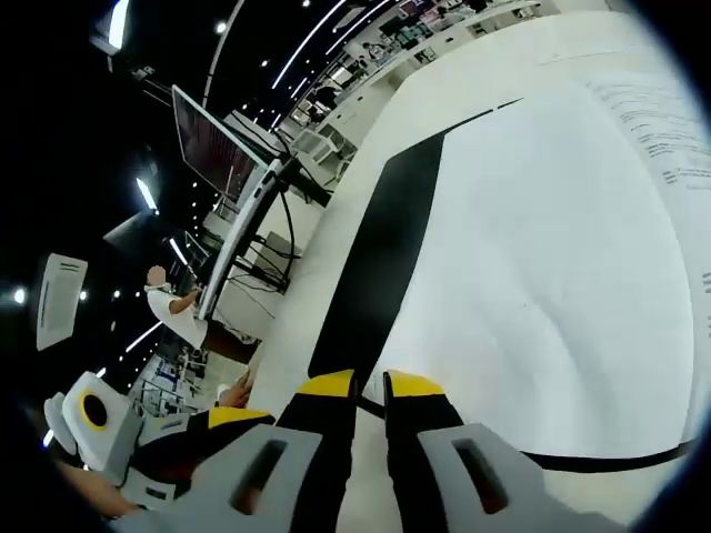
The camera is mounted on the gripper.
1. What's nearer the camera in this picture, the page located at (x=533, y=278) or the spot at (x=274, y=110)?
page located at (x=533, y=278)
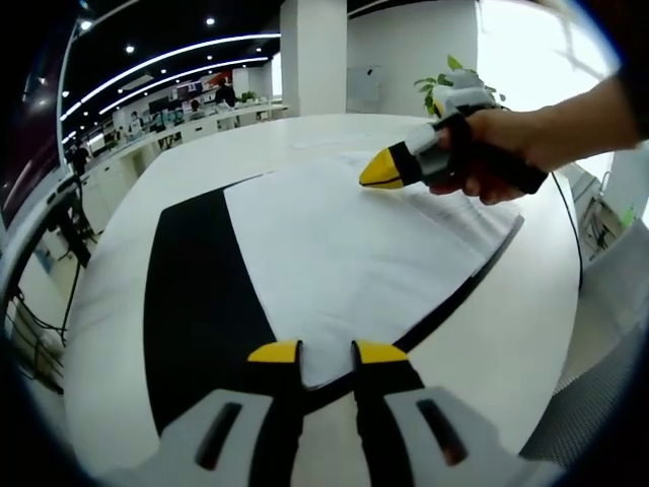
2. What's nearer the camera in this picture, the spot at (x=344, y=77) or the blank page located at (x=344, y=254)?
blank page located at (x=344, y=254)
